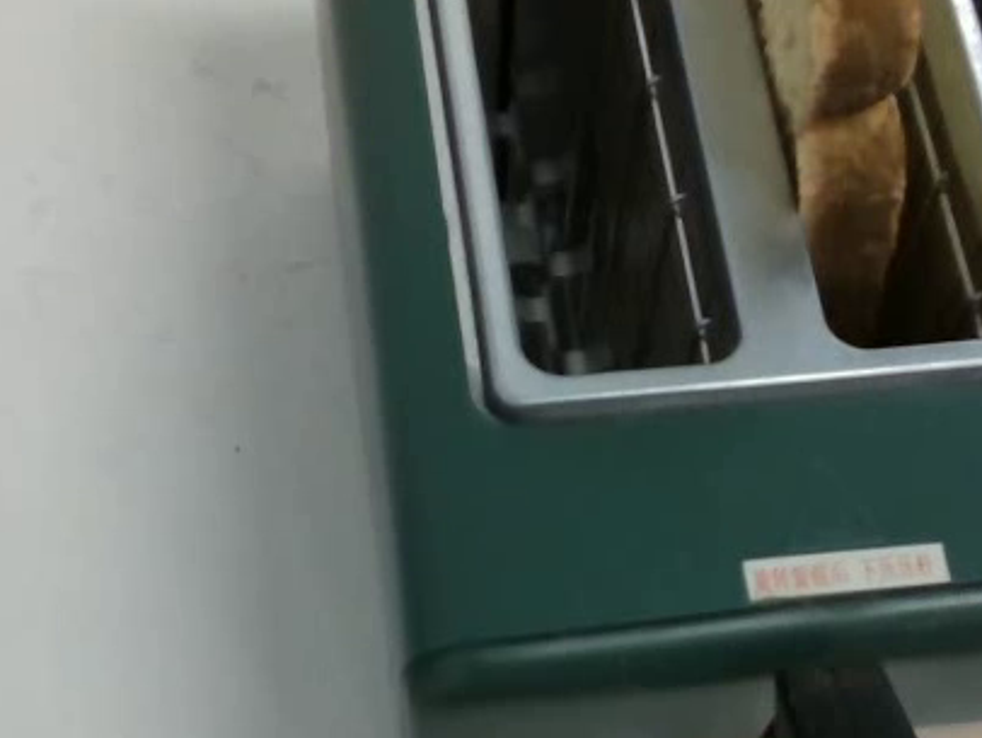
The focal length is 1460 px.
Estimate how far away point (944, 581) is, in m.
0.21
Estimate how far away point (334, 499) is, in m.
0.38
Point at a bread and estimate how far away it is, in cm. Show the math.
Location: (852, 160)
Edge pixels: (804, 221), (898, 221)
Size in the image = 898 - 804 = 94 px
Physical size ≈ 1.5 cm
Distance from the camera = focal length · physical size / size in the image = 1460 · 1.5 / 94 = 23.3 cm
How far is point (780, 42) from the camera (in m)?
0.23
